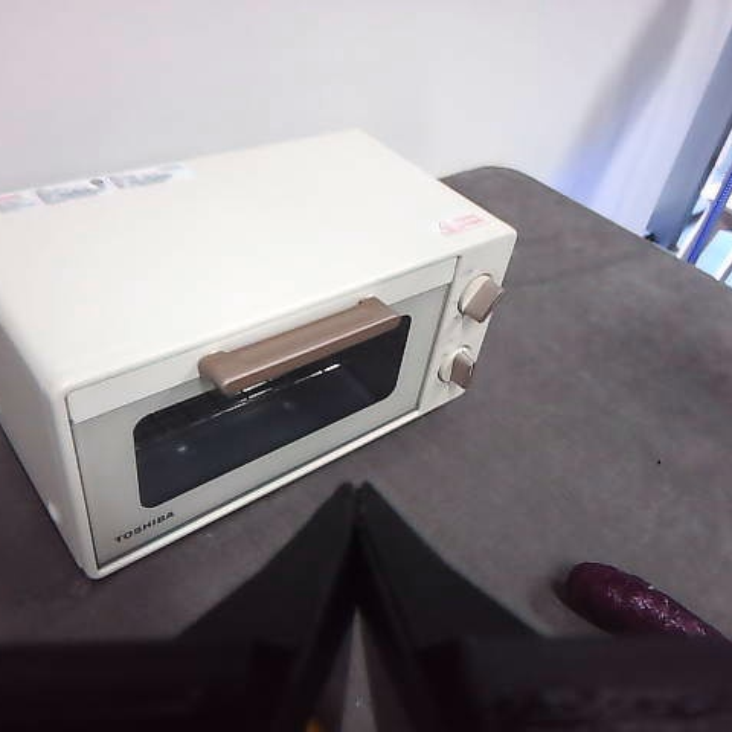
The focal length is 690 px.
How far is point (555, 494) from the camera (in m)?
0.609
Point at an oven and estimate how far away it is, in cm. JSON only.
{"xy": [237, 330], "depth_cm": 40.6}
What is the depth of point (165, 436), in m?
0.426
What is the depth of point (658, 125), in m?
1.456
